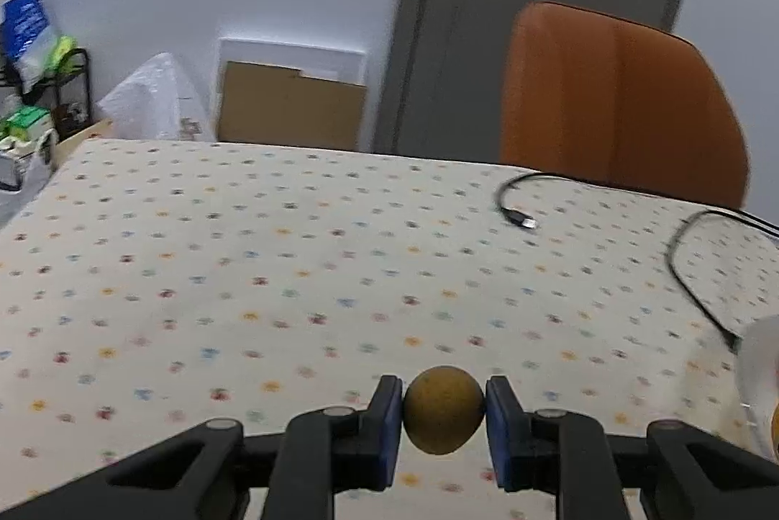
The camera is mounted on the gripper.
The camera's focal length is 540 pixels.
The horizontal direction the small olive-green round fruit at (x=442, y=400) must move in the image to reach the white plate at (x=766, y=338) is right.
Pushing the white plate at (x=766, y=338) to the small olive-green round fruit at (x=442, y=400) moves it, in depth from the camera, closer
